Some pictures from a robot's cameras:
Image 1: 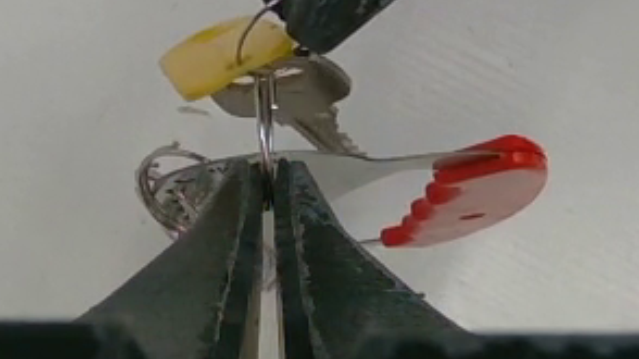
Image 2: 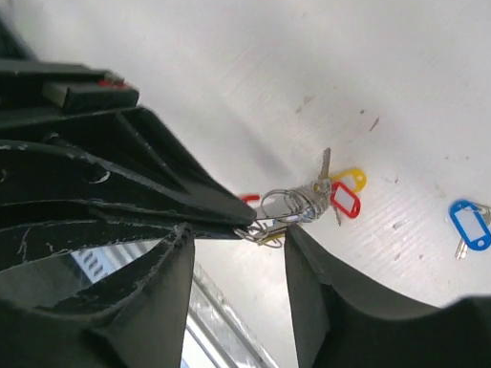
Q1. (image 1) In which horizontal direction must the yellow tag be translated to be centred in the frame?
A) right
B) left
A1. A) right

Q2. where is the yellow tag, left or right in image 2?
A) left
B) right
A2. B) right

